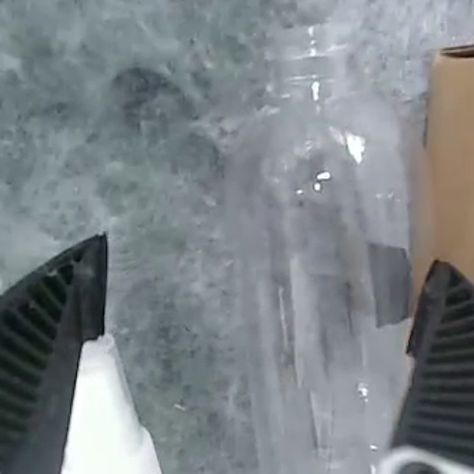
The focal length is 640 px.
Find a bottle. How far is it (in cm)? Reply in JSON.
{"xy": [316, 184], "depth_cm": 15.6}
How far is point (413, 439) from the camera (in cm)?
8.4
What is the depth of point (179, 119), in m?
0.148
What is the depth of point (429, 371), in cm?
9.6
